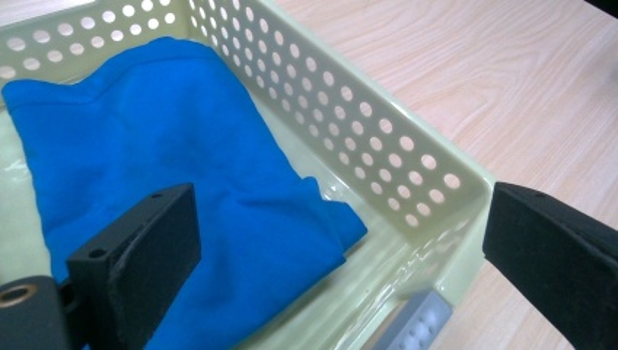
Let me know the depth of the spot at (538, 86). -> Approximately 33.1 centimeters.
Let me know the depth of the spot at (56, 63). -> Approximately 22.8 centimeters.
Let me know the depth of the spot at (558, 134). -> Approximately 29.6 centimeters.
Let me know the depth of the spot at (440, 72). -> Approximately 31.9 centimeters.
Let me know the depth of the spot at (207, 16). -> Approximately 24.9 centimeters.
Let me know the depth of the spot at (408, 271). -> Approximately 17.8 centimeters.
